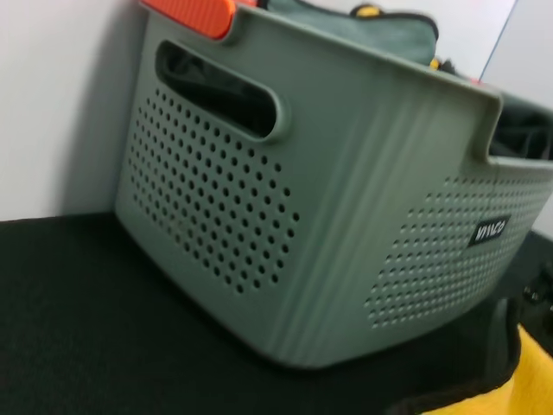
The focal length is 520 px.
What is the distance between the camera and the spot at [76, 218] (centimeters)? 42.2
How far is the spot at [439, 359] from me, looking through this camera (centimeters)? 40.4
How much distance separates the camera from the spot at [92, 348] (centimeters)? 29.7
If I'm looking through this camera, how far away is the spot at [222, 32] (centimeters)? 28.8
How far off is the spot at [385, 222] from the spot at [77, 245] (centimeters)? 22.8
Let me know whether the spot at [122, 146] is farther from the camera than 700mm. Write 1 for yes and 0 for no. 0
